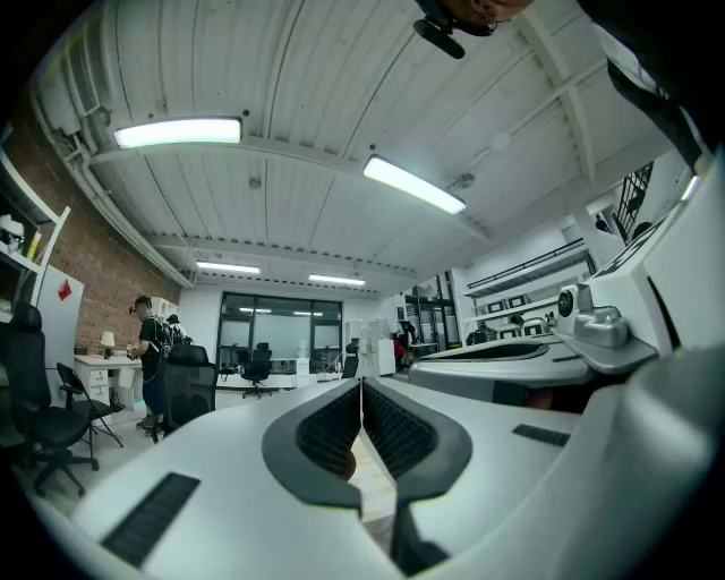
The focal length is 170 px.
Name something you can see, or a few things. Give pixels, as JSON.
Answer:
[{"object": "red brick wall", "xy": [97, 300]}]

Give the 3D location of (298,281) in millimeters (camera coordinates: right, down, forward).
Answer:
(-1791, -299, 4689)

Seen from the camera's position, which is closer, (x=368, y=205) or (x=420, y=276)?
(x=368, y=205)

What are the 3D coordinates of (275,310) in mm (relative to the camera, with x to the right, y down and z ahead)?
(-2501, 555, 4676)

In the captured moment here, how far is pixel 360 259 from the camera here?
142.61 inches

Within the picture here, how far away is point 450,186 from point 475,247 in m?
1.615

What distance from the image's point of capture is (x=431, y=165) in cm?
154.9

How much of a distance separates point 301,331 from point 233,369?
2167 millimetres

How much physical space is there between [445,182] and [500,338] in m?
2.239

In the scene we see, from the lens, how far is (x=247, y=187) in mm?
1652

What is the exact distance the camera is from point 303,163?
1241mm

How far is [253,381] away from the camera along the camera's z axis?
3401 mm

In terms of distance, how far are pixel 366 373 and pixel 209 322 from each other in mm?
4567

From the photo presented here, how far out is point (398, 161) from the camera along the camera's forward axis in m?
1.521

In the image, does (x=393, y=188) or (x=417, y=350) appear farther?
(x=417, y=350)

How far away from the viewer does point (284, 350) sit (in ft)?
14.639

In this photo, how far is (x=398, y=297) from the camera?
6161 millimetres

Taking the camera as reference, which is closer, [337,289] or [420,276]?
[420,276]
